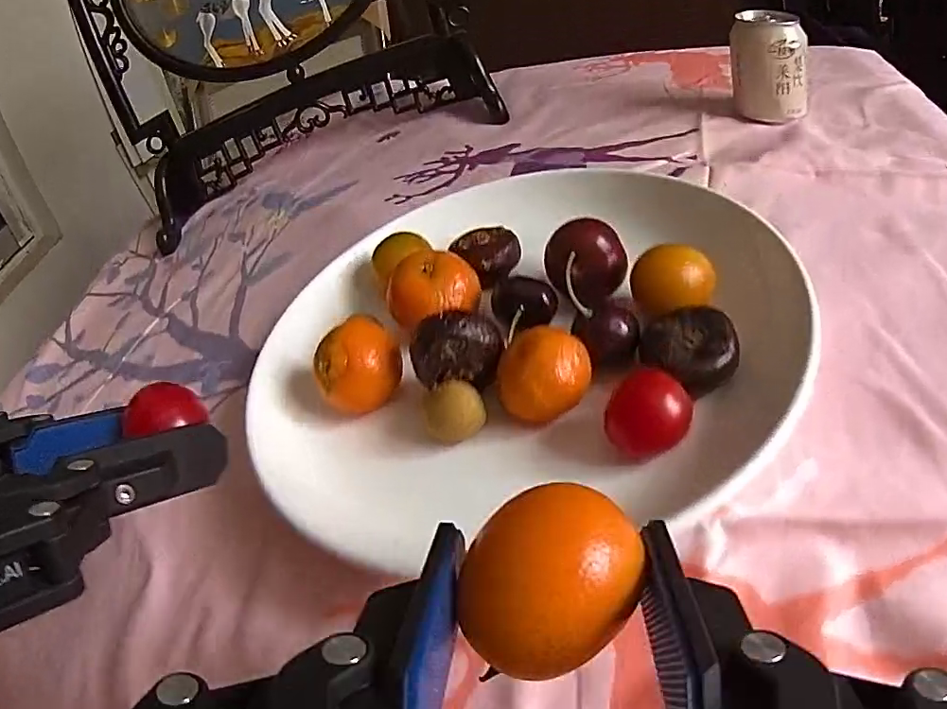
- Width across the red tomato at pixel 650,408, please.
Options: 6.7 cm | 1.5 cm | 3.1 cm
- 3.1 cm
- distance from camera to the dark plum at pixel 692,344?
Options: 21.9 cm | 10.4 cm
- 21.9 cm
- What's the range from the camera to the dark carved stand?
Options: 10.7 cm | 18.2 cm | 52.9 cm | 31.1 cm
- 52.9 cm
